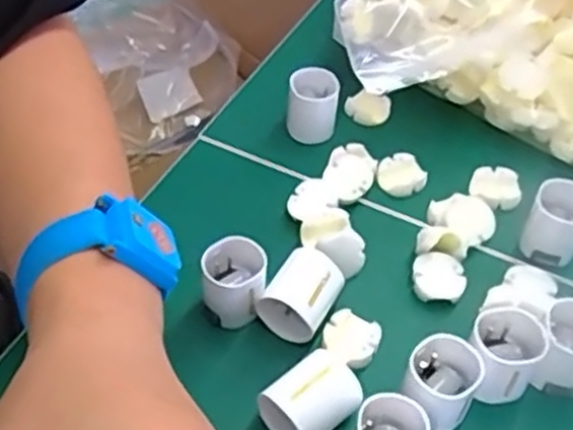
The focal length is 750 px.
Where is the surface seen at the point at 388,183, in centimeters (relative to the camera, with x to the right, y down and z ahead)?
(5.8, -1.9, 43.9)

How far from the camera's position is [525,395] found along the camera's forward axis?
1.170ft

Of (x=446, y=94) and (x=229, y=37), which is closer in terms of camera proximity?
(x=446, y=94)

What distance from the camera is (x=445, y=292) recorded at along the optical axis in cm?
38.3

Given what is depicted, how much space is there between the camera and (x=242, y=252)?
36.4 cm

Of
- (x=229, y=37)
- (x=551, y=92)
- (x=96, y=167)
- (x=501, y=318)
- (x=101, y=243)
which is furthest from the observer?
(x=229, y=37)

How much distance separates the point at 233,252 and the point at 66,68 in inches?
4.66

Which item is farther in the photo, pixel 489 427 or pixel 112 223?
pixel 489 427

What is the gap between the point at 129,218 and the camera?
28.0 centimetres

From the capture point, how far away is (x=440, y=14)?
452mm

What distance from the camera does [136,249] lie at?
0.275 meters

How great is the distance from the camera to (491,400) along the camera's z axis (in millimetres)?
351

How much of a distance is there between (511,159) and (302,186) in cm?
12.7

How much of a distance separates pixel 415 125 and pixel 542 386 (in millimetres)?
185

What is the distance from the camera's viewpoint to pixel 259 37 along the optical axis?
1.029 meters

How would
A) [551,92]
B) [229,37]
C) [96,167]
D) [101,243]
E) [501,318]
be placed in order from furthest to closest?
[229,37]
[551,92]
[501,318]
[96,167]
[101,243]

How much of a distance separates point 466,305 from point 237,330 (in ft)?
0.382

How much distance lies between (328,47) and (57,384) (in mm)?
295

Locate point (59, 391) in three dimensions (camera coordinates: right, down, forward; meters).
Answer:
(-0.069, 0.054, 0.224)

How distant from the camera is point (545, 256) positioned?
1.324 ft

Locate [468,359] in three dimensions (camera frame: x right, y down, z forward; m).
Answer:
(0.077, 0.062, 0.333)

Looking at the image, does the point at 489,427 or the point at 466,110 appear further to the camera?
the point at 466,110

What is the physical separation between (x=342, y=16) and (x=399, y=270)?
0.157 meters
